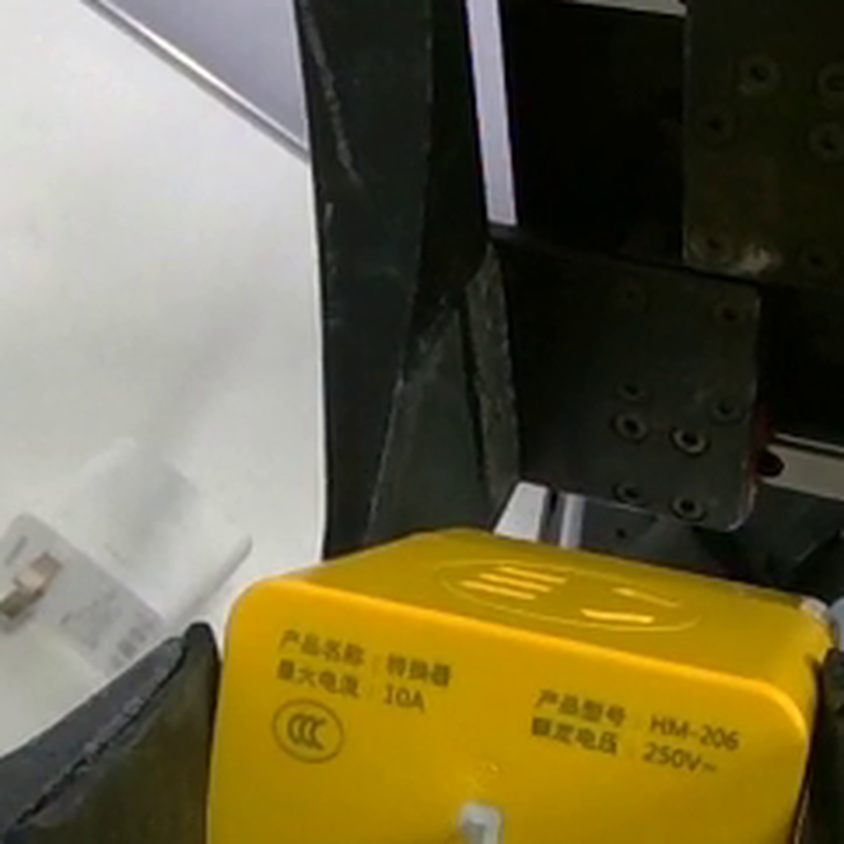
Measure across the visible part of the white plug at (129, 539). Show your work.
Actual size ~ 6.1 cm
Edges: (44, 626), (187, 482)
Apparent size = sqrt((187 - 44)**2 + (626 - 482)**2) = 203 px
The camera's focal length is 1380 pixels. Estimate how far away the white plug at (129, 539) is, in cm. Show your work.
Depth = focal length * actual size / apparent size = 1380 * 6.1 / 203 = 41.5 cm
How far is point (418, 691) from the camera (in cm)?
13.4
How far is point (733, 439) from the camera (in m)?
0.210
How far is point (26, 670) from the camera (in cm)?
38.0
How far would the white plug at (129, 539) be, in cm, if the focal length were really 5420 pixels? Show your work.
Depth = focal length * actual size / apparent size = 5420 * 6.1 / 203 = 162.9 cm
